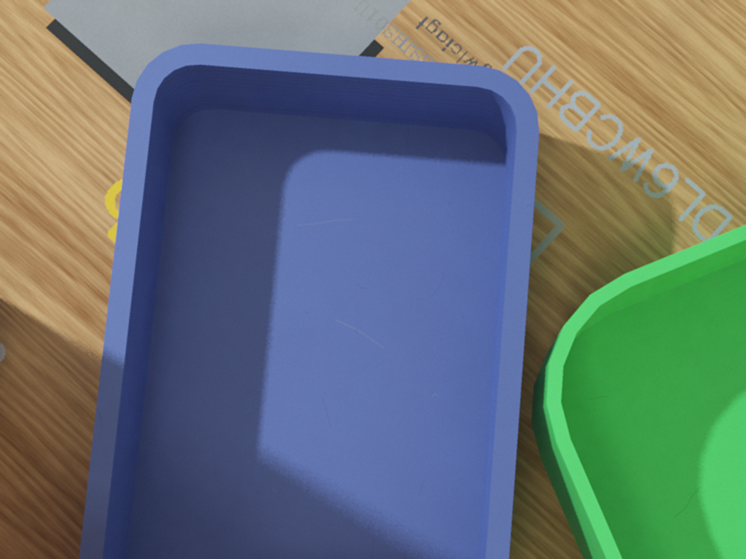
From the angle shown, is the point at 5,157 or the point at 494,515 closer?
the point at 494,515

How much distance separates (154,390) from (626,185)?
150mm

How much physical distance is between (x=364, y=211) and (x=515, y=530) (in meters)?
0.102

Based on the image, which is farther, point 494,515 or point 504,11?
point 504,11

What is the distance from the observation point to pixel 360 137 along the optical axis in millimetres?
518

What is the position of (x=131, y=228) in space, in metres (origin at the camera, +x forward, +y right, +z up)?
(0.469, -0.064, 0.014)

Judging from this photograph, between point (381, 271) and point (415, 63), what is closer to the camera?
point (415, 63)

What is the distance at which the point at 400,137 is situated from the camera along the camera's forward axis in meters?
0.518

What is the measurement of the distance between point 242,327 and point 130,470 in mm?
53

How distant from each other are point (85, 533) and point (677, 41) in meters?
0.226

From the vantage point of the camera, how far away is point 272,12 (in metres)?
0.529

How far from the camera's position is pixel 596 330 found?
1.665 feet

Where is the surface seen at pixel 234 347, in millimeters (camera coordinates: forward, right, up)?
(507, -40, -20)

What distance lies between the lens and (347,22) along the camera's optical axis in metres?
0.528

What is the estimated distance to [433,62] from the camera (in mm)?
477

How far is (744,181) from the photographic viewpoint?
518 mm

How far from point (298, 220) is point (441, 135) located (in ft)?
0.161

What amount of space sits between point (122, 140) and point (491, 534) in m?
0.164

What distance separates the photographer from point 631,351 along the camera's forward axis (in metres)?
0.506

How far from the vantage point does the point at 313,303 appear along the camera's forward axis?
0.510 metres

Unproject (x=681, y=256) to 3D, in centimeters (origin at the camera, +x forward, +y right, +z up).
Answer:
(46.5, 8.1, 0.6)
